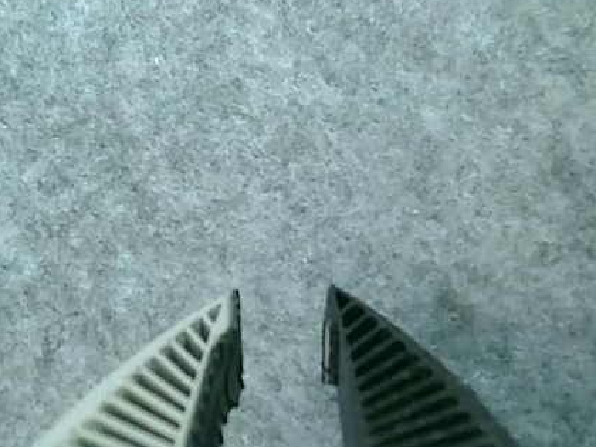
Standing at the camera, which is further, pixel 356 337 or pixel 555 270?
pixel 555 270

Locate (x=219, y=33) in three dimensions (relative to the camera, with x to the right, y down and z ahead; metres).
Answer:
(-0.022, -0.052, 0.177)

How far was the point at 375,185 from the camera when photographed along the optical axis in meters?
0.170

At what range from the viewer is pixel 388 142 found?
170mm

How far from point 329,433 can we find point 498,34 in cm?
11.4

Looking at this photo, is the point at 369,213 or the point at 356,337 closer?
the point at 356,337

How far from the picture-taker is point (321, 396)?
0.546ft

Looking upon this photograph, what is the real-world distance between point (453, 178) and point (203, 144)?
6.8cm

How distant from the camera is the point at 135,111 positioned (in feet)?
0.584

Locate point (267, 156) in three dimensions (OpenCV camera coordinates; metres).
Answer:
(-0.008, -0.018, 0.173)

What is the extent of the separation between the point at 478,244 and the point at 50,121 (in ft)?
0.399

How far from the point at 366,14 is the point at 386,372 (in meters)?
0.106

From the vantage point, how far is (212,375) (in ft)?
0.346

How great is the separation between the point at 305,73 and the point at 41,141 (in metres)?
0.076

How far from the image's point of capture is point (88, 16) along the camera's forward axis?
0.595 ft

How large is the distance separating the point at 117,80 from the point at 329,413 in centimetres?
10.7

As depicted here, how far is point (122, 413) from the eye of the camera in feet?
0.308

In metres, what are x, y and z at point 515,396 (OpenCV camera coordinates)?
(0.055, 0.044, 0.162)

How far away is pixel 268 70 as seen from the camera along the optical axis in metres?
0.175

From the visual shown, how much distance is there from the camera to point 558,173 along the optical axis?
166 mm

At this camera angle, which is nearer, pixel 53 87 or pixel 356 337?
pixel 356 337
